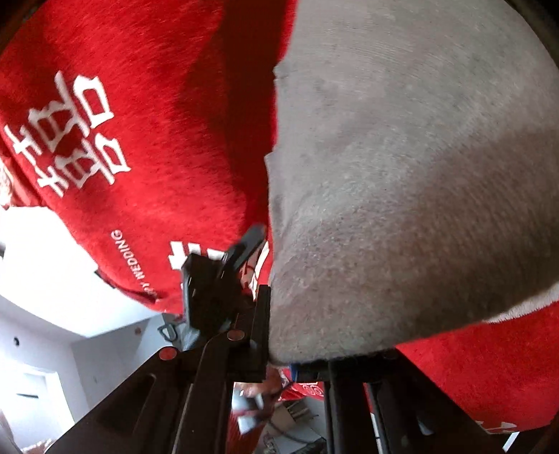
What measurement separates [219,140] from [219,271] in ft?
0.630

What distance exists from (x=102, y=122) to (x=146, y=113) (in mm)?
99

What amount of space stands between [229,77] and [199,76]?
0.038 metres

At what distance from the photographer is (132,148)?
0.277 metres

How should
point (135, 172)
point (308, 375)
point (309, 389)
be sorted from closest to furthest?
point (308, 375) < point (135, 172) < point (309, 389)

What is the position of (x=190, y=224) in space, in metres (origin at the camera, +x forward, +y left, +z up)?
(0.458, 0.193, 0.007)

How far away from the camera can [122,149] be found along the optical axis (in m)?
0.278

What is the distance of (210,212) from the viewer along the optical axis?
41.7 cm

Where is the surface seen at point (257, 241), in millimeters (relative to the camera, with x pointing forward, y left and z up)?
(185, 19, -12)

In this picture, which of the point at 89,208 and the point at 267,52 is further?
the point at 89,208

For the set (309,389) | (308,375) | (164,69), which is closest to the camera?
(308,375)

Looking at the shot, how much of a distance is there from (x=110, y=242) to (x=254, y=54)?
587mm

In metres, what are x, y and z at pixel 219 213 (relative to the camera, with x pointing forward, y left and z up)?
(0.419, 0.115, 0.026)

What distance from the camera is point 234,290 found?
19.8 centimetres

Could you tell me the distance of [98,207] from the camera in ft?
1.281

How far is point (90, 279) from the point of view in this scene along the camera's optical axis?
2.931ft

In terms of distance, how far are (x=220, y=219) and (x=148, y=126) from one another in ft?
0.773

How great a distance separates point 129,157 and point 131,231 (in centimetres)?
26.4

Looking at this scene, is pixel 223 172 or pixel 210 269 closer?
pixel 210 269

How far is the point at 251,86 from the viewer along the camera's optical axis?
0.242 metres

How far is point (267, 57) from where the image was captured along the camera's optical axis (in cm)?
21.7

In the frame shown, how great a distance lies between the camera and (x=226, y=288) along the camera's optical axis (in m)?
0.190

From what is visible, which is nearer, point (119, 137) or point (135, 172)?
point (119, 137)
